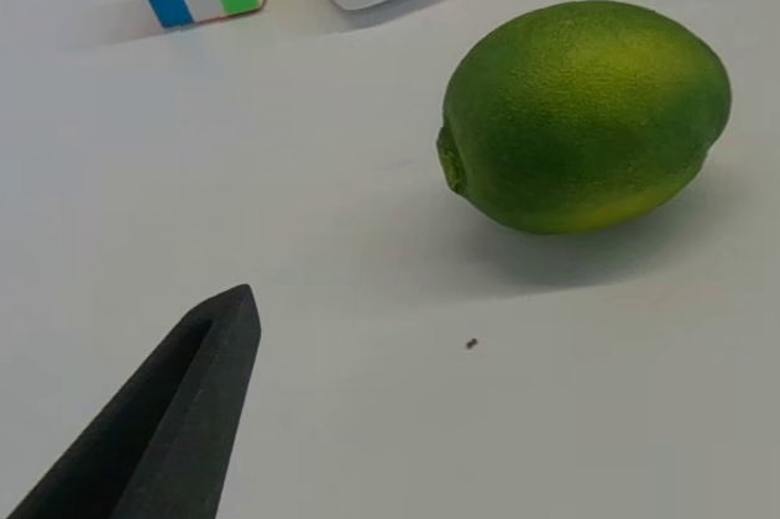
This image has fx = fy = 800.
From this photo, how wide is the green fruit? 8.4 cm
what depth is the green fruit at 21.5 cm
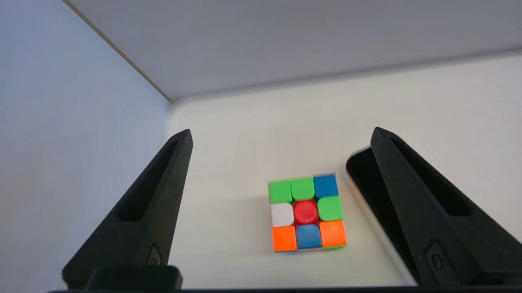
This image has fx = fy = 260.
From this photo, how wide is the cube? 5.8 cm
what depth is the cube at 21.1 cm
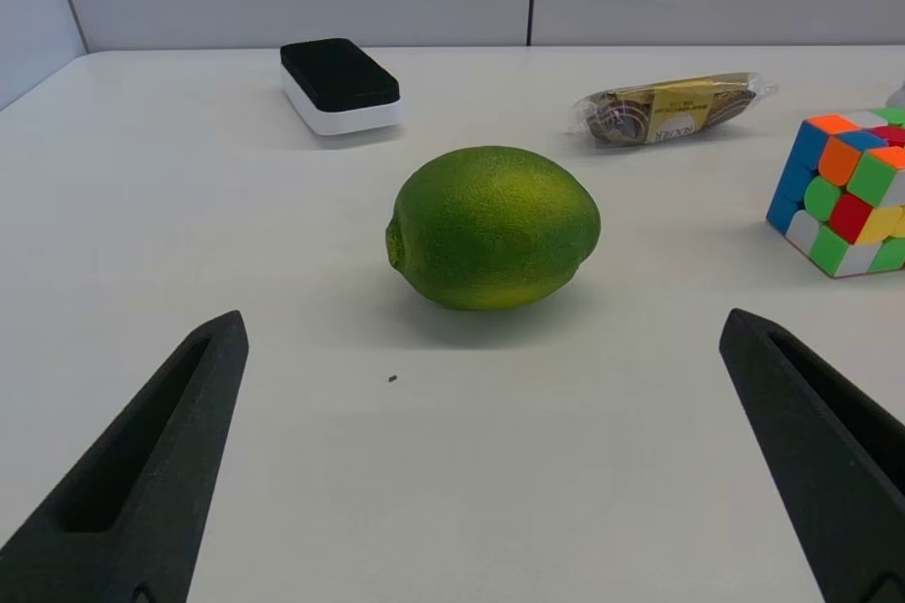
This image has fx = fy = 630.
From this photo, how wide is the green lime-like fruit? 8.6 cm
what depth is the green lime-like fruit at 23.6 cm
